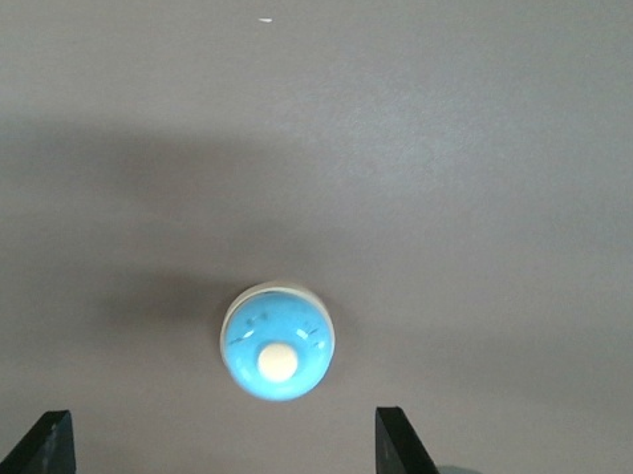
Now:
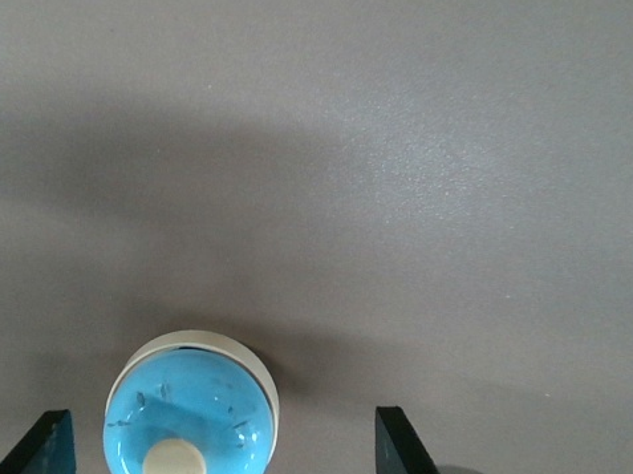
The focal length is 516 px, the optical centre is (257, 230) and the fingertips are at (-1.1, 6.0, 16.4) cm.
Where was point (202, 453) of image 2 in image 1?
[293, 348]
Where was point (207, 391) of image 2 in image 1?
[290, 313]
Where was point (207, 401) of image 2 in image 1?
[291, 319]
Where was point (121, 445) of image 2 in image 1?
[240, 352]
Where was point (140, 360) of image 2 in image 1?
[241, 302]
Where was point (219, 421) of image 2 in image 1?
[300, 330]
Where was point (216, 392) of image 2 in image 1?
[295, 314]
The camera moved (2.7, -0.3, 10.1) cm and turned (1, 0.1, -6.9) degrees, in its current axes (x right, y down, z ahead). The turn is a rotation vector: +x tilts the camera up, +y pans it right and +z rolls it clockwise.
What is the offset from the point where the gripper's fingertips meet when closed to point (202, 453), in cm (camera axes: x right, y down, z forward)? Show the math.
Same point in image 1: (293, 348)
Lens distortion: small
With the camera's turn undone = (293, 348) rotated by (-1, -0.1, 6.9) degrees = (277, 361)
Parallax in y = 361 − 453 = -92 px
Pixels from centre = 361 − 230 = 131 px
Depth = (focal length × move down − pixels from centre × move ahead) ÷ parallax = (516 × (-0.3) − 131 × 10.1) ÷ (-92) = (-154.8 − 1323.1) ÷ (-92) = -1477.9 ÷ (-92) = 16.1 cm
Right of the camera = (x − centre x) × depth ÷ focal length = (202 − 257) × 16.1 ÷ 516 = -1.7 cm
Down from the camera = (y − centre y) × depth ÷ focal length = (453 − 230) × 16.1 ÷ 516 = 7.0 cm
From the fingertips = (right, down, depth) − fingertips = (-1.7, 7.0, 16.1) − (-1.1, 6.0, 16.4) = (-0.6, 1.0, -0.3) cm
Would the fingertips close on that exact spot? yes
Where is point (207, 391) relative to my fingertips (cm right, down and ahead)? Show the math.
Same point in image 1: (290, 313)
Lens distortion: small
With the camera's turn undone = (290, 313) rotated by (-1, -0.1, 6.9) degrees = (278, 326)
Parallax in x = 278 − 207 = 71 px
Pixels from centre = 278 − 257 = 21 px
Depth = (focal length × move right − pixels from centre × move ahead) ÷ parallax = (516 × 2.7 − 21 × 10.1) ÷ 71 = (1393.2 − 212.1) ÷ 71 = 1181.1 ÷ 71 = 16.6 cm
Right of the camera = (x − centre x) × depth ÷ focal length = (207 − 257) × 16.6 ÷ 516 = -1.6 cm
Down from the camera = (y − centre y) × depth ÷ focal length = (391 − 230) × 16.6 ÷ 516 = 5.2 cm
From the fingertips = (right, down, depth) − fingertips = (-1.6, 5.2, 16.6) − (-1.1, 6.0, 16.4) = (-0.5, -0.8, 0.2) cm
Would the fingertips close on that exact spot? yes
